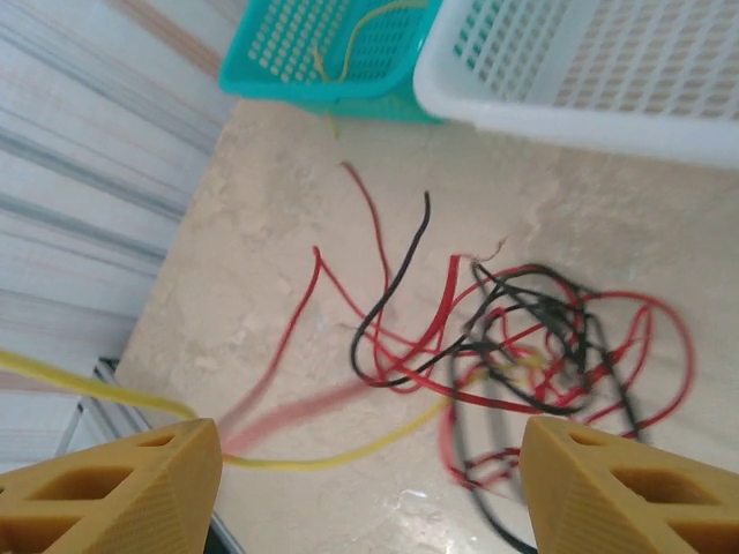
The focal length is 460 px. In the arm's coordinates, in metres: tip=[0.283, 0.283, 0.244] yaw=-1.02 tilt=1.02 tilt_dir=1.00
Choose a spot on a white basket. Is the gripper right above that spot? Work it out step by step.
White basket: at (621, 75)
Where the gripper would land: (600, 456)
Error right in the image ≈ 0.063 m
Error up in the image ≈ 0.243 m
Image right, in the arm's axes = (cos(yaw), sin(yaw)) = (cos(-1.02), sin(-1.02)) = (0.523, -0.852)
Image up, in the arm's axes = (-sin(yaw), cos(yaw)) = (0.852, 0.523)
Move = error right × image right + error up × image up = 0.063 × (0.523, -0.852) + 0.243 × (0.852, 0.523) = (0.240, 0.073) m
Goal = tip + move = (0.283, 0.283) + (0.240, 0.073) = (0.523, 0.356) m
Length of the move = √(0.240² + 0.073²) = 0.251 m
Lined up (within 0.02 m)? 0.251 ≥ 0.02, so no
